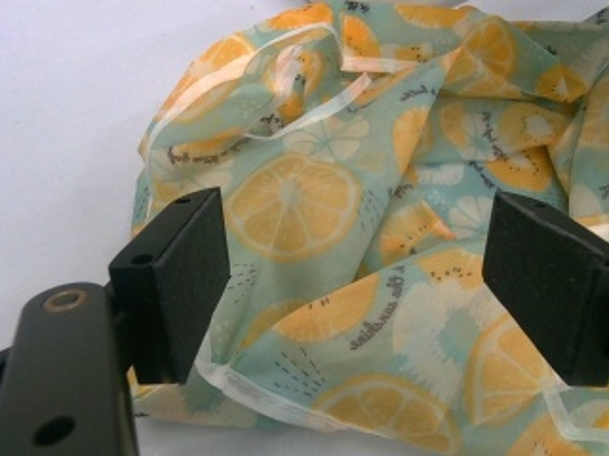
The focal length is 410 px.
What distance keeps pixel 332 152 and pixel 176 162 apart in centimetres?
6.2

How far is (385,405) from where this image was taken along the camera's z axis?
0.432 ft

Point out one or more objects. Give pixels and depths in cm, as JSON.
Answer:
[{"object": "cloth", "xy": [383, 189], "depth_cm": 16.0}]

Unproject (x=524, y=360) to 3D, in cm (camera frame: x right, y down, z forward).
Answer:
(7.0, 4.2, 12.6)

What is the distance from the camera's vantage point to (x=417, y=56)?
226mm

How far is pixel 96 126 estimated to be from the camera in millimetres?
214

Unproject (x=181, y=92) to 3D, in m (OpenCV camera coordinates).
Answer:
(-0.045, -0.050, 0.156)

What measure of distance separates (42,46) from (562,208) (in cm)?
30.9

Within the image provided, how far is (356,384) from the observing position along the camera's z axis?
0.133 m

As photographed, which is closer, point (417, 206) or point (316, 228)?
point (316, 228)

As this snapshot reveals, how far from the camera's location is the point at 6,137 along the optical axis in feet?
0.662

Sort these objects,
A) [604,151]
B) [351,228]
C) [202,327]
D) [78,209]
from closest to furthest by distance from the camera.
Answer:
[202,327] < [351,228] < [78,209] < [604,151]

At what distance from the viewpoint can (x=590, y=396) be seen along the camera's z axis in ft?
0.547

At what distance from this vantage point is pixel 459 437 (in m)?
0.131

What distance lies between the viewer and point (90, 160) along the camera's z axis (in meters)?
0.202

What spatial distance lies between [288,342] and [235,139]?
8.6 cm

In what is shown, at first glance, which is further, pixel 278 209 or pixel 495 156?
pixel 495 156

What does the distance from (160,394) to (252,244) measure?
0.189 feet
